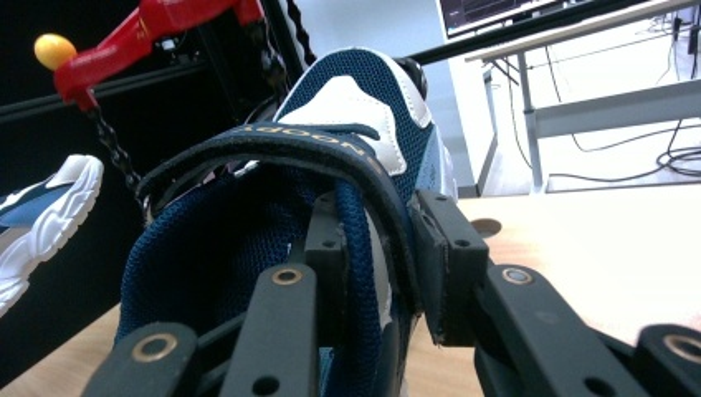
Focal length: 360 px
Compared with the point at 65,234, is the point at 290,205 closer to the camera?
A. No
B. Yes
B. Yes
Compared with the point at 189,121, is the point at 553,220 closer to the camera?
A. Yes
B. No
A. Yes
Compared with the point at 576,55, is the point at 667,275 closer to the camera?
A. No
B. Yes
B. Yes
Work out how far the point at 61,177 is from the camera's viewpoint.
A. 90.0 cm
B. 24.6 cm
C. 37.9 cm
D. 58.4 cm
C. 37.9 cm
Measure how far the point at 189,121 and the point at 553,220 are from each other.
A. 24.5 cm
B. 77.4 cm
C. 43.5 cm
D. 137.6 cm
D. 137.6 cm
